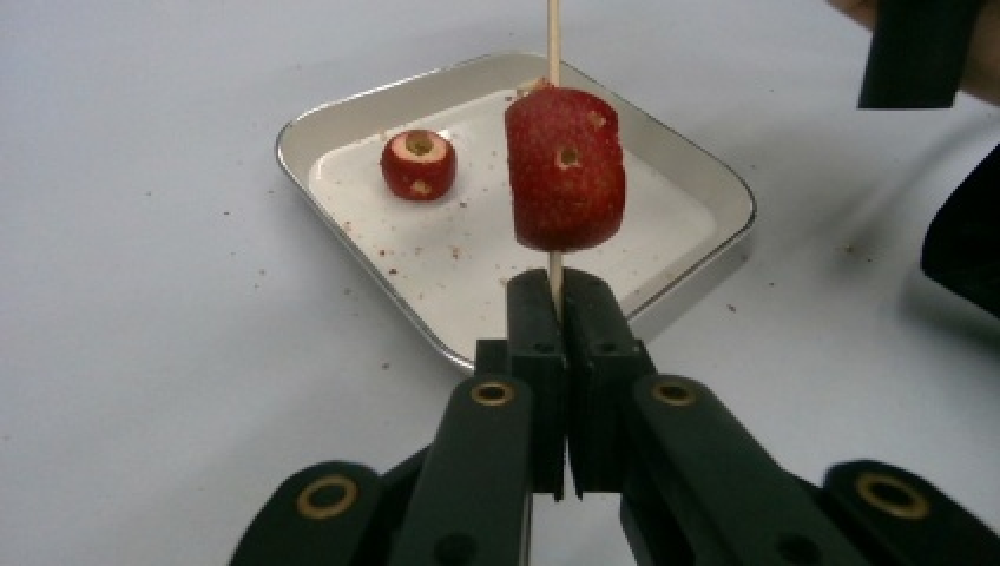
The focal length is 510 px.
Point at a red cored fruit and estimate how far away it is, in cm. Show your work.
Location: (418, 154)
Endpoints: (380, 165), (456, 165)
Size in the image = 456 − 380 = 76 px
Physical size ≈ 2.9 cm
Depth = focal length × physical size ÷ size in the image = 510 × 2.9 ÷ 76 = 19.5 cm
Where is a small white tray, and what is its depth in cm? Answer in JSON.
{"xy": [439, 253], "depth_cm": 18.7}
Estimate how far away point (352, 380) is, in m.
0.154
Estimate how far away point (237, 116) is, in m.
0.232
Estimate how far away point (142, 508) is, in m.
0.126
